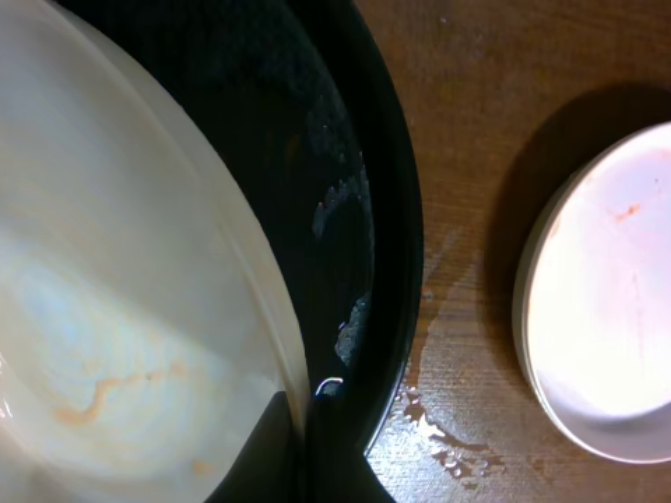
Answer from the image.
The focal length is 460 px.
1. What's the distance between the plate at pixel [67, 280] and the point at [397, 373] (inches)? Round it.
About 6 inches apart.
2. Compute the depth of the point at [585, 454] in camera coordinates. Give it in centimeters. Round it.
That's 28 centimeters.
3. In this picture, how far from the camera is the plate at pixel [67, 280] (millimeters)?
Roughly 127 millimeters from the viewpoint.
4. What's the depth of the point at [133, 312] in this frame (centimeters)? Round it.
12 centimeters from the camera.
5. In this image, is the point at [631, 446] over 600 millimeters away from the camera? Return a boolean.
false
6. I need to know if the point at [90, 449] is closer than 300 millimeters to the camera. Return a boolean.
true
